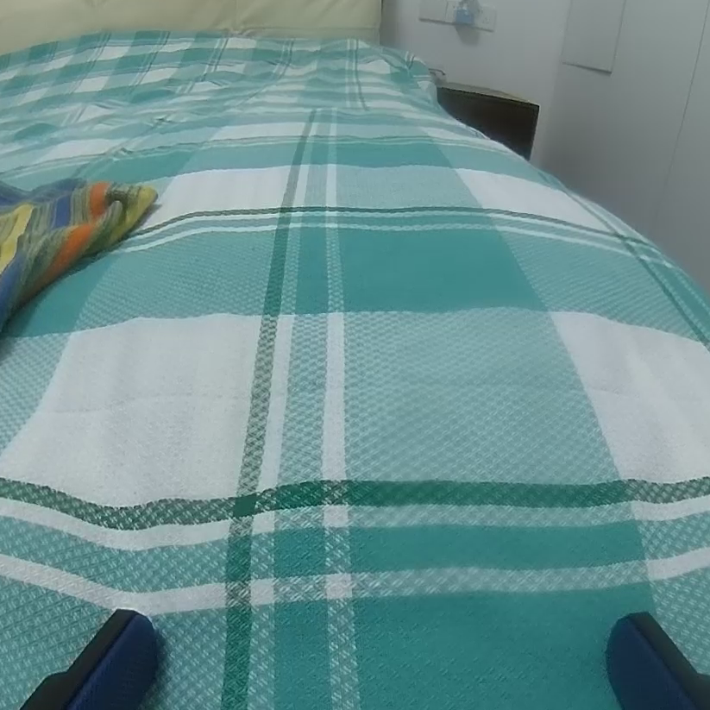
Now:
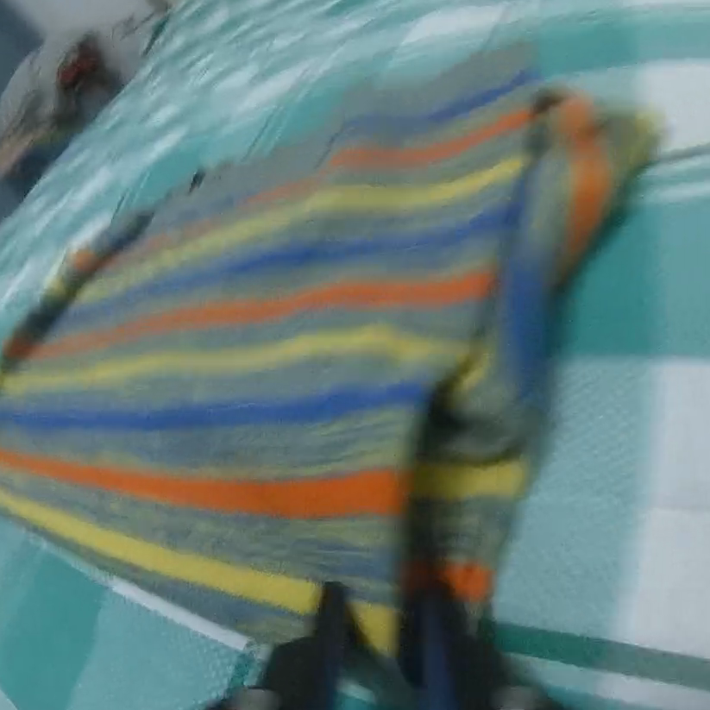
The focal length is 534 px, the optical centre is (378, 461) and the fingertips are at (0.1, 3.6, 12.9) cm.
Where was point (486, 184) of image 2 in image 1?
[10, 241]
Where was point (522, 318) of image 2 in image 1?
out of view
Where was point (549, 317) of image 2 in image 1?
[11, 313]
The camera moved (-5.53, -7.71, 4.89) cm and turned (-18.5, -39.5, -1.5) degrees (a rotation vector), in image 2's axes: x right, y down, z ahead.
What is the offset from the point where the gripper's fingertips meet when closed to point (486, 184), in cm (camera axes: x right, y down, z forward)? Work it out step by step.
In image 1: (10, 241)
Lens distortion: too large to triangulate
Depth ~ 16.0 cm
Right of the camera ~ 3.6 cm
Down from the camera ~ -9.4 cm
From the fingertips = (right, down, depth) - fingertips = (3.6, -9.4, 16.0) - (0.1, 3.6, 12.9) = (3.5, -13.0, 3.1) cm
If I closed now, would that point be between the fingertips? no
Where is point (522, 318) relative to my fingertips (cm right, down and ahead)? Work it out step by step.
In image 1: out of view, so can't triangulate
Depth ~ 13.2 cm
Right of the camera ~ 3.7 cm
Down from the camera ~ -3.7 cm
From the fingertips = (right, down, depth) - fingertips = (3.7, -3.7, 13.2) - (0.1, 3.6, 12.9) = (3.6, -7.3, 0.3) cm
If I closed now, would that point be between the fingertips? no
